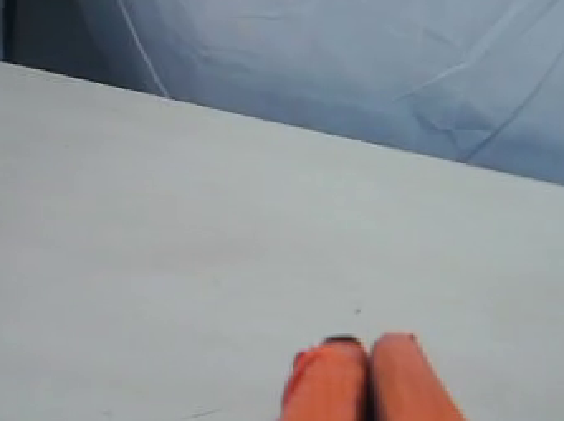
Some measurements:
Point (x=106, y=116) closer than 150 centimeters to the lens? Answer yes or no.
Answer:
yes
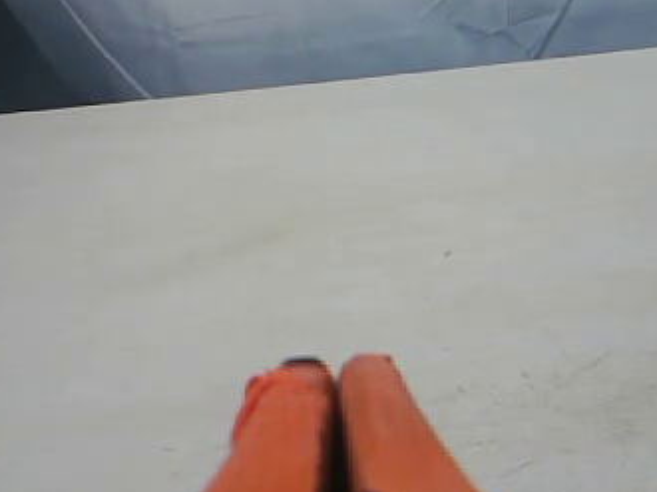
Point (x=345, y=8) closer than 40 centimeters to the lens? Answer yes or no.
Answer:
no
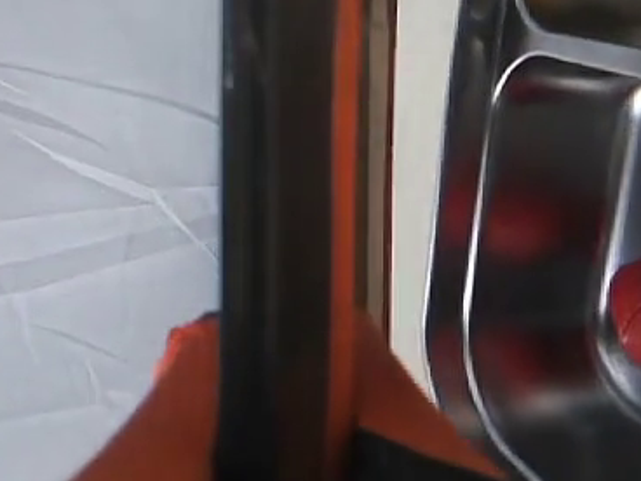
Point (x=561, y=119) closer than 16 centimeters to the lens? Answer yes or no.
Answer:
no
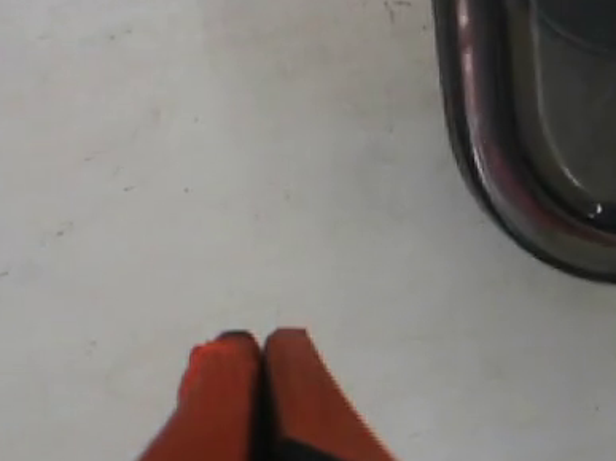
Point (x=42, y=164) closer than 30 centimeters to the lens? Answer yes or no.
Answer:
yes
